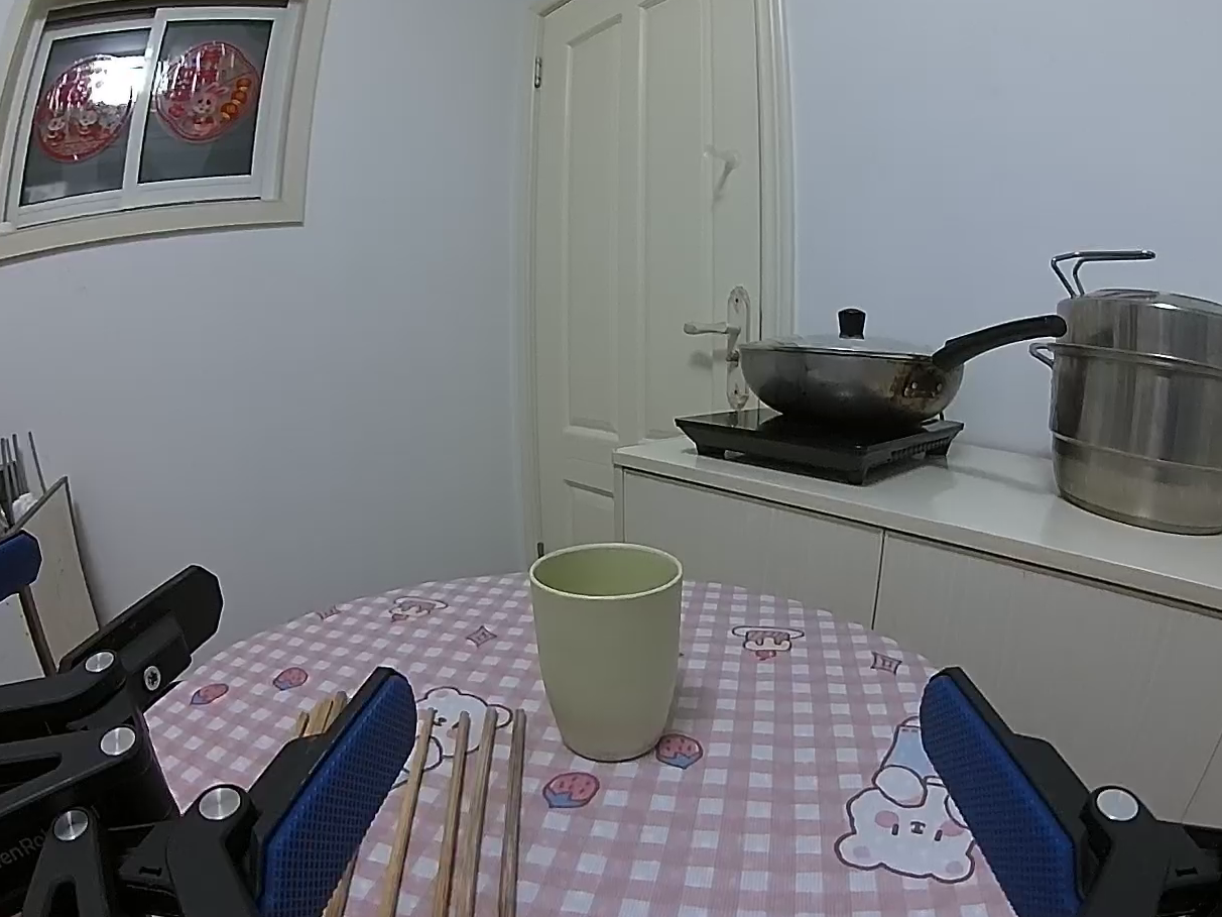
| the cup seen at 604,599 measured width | 7.1cm |
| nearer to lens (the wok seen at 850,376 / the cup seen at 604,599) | the cup |
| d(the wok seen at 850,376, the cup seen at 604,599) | 52.6cm |
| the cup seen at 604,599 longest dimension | 12.0cm |
